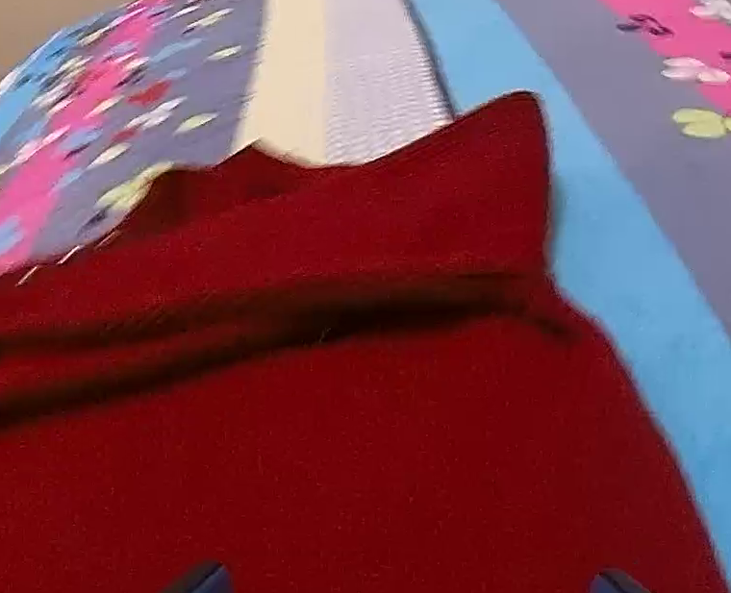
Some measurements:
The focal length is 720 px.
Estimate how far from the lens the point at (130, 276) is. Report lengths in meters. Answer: 0.457
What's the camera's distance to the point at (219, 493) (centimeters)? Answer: 33.3
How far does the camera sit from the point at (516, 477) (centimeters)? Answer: 29.5
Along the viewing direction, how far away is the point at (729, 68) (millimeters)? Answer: 603
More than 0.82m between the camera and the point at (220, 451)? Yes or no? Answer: No.
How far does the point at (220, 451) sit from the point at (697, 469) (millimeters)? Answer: 230
